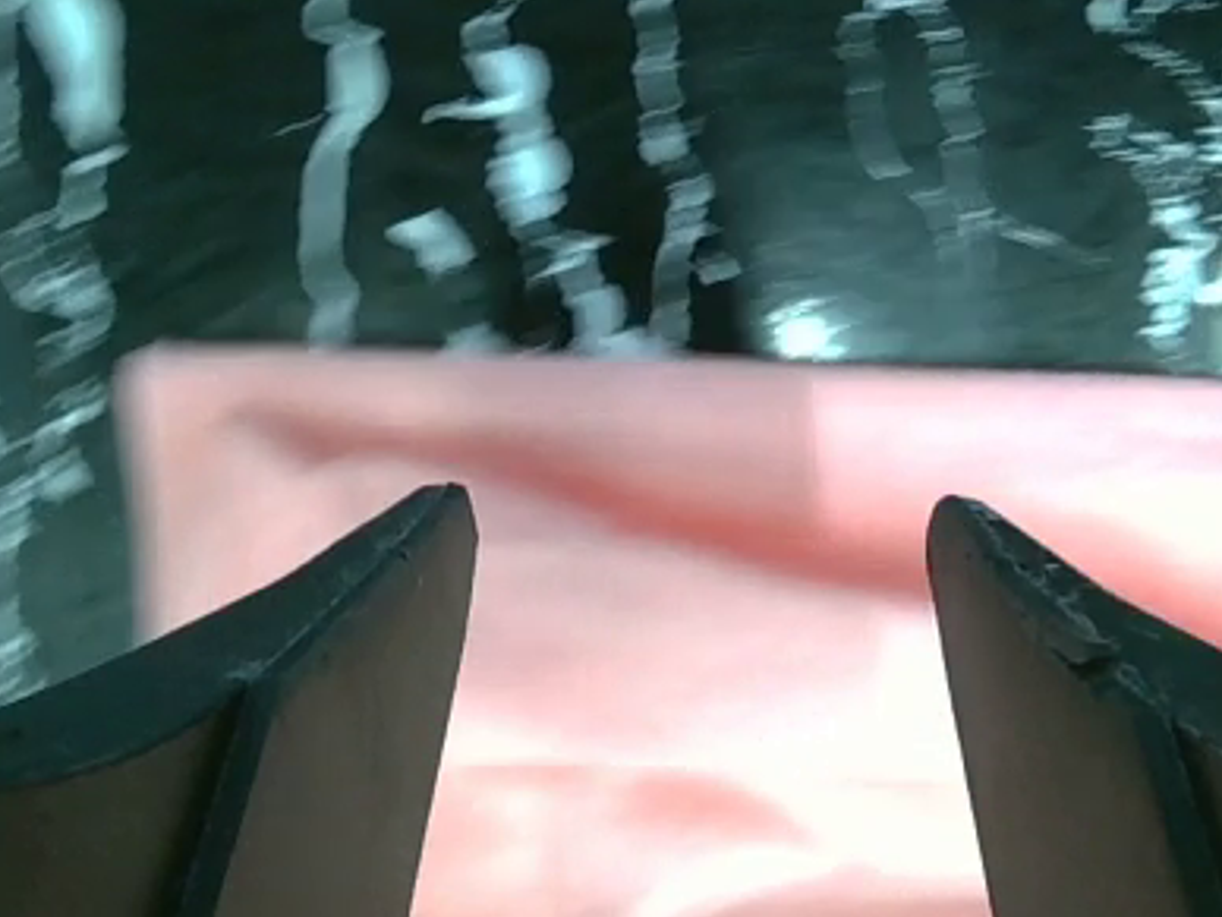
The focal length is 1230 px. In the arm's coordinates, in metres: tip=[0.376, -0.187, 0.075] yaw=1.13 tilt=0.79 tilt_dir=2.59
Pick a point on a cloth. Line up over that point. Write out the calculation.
Cloth: pixel (700, 890)
Going straight down, the gripper lands at: (663, 457)
Error right in the picture ~ 0.008 m
Error up in the picture ~ -0.078 m
Picture right, in the arm's axes = (cos(yaw), sin(yaw)) = (cos(1.13), sin(1.13)) = (0.427, 0.904)
Picture up, in the arm's axes = (-sin(yaw), cos(yaw)) = (-0.904, 0.427)
Move = error right * picture right + error up * picture up = 0.008 * (0.427, 0.904) + (-0.078) * (-0.904, 0.427) = (0.074, -0.026) m
Target = tip + move = (0.376, -0.187) + (0.074, -0.026) = (0.450, -0.213) m
Length of the move = sqrt(0.074**2 + (-0.026)**2) = 0.078 m
Lined up before the move (within 0.02 m)? 0.078 >= 0.02, so no
